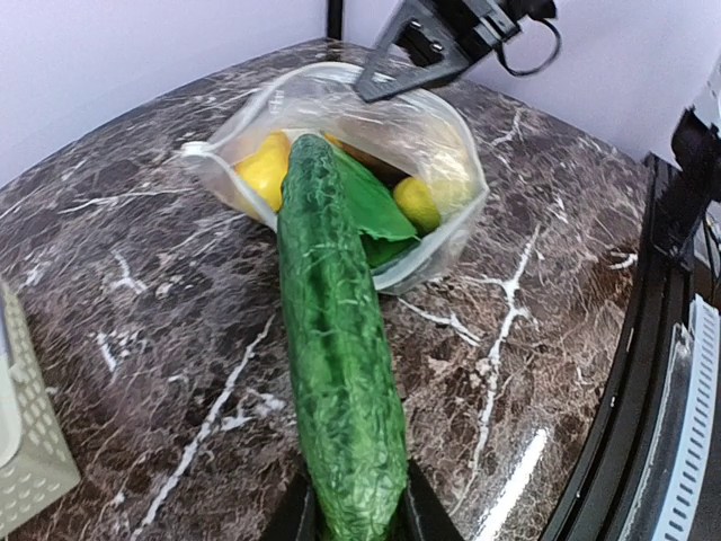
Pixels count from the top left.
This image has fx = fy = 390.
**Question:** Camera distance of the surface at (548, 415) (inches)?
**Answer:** 9.3 inches

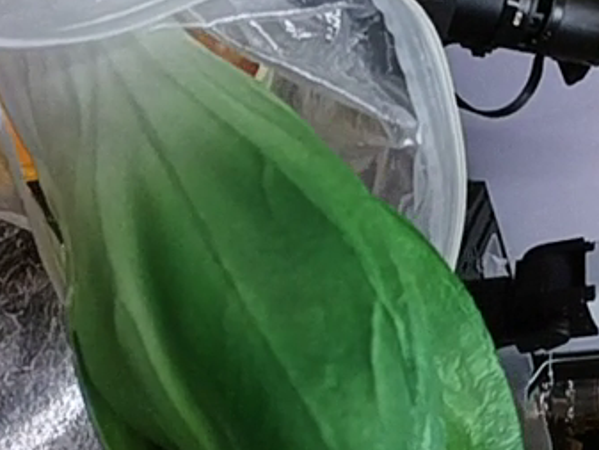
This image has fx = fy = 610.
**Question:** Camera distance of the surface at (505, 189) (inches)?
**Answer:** 29.0 inches

